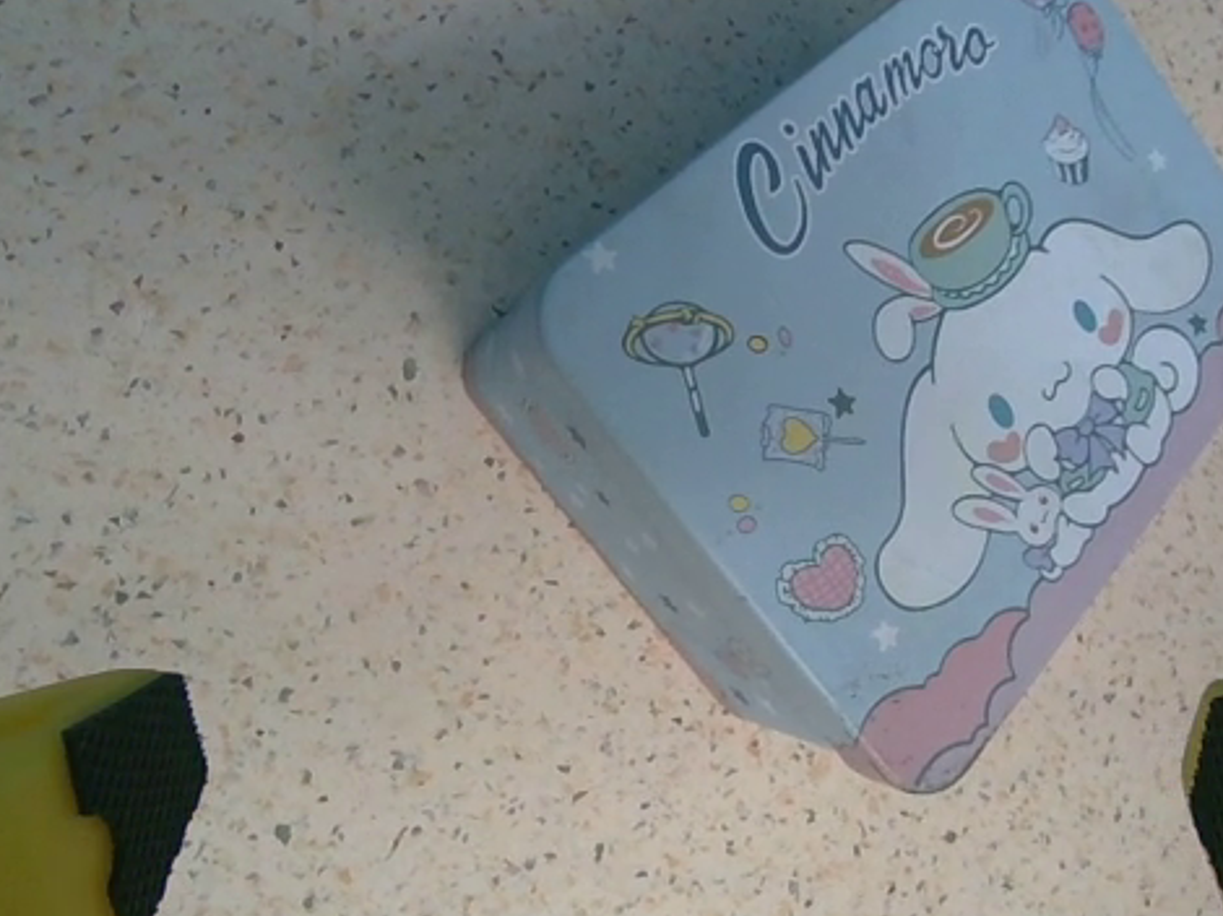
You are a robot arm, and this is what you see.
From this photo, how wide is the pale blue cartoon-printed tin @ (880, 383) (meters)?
0.127 m
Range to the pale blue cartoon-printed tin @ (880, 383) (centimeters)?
20.6 cm
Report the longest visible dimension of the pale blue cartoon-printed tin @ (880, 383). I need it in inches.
7.2 in
